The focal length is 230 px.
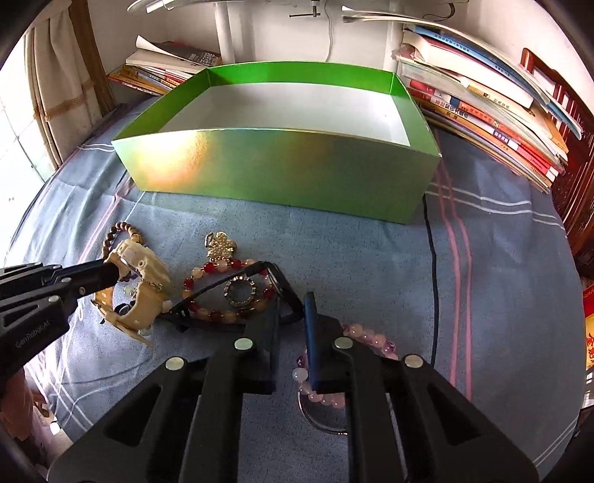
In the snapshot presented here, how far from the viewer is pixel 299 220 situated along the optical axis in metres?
0.18

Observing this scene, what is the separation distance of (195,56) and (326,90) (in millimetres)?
351

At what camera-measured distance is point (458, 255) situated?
152 millimetres

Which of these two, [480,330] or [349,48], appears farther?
[349,48]

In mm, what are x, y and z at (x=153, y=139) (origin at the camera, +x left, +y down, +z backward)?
(112, -82, -144)

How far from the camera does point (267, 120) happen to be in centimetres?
27.0

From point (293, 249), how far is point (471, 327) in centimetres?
15.2

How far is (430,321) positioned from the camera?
130mm

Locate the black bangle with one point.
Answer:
(282,287)

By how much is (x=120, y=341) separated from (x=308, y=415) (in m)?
0.15

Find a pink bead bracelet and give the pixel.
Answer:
[365,336]

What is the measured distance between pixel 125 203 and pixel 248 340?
0.754 ft

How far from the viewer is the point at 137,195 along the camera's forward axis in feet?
0.70

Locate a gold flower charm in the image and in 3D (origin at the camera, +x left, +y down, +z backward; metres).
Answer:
[221,247], at (0.052, 0.004, -0.158)

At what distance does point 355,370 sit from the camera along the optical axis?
0.06 meters

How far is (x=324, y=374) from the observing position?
6.6 centimetres

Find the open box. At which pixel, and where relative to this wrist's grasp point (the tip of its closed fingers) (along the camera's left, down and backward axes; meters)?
(282, 174), offset (0.009, -0.085, -0.031)

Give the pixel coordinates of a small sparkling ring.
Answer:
(240,292)

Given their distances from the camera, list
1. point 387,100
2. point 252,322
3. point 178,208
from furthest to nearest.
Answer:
point 387,100 → point 178,208 → point 252,322

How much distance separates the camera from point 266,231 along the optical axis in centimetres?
17.8

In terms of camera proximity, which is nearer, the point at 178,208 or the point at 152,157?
the point at 152,157

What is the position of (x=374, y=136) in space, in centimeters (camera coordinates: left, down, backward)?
(-9.9, -12.9, -24.8)

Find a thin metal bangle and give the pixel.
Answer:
(319, 425)
